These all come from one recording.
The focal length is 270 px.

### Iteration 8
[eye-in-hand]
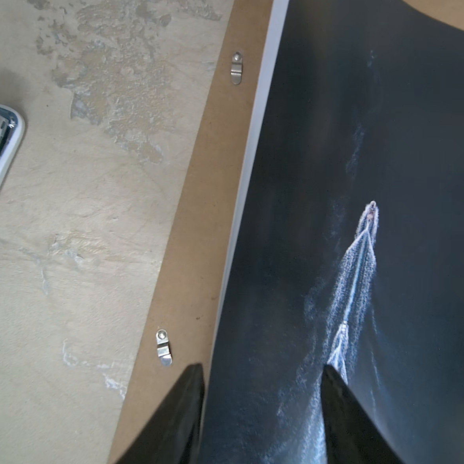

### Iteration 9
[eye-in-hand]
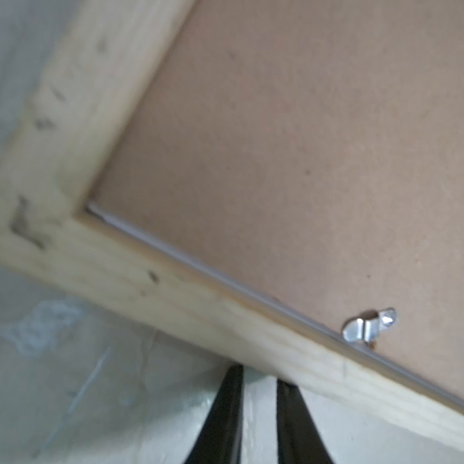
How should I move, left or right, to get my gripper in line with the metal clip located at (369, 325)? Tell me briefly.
It's right for the metal clip located at (369, 325).
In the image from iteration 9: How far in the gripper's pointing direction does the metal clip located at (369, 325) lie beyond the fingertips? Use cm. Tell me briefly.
1.2 centimeters in the pointing direction.
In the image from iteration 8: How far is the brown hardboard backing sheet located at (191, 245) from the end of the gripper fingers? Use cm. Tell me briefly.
About 11.5 centimeters straight-line.
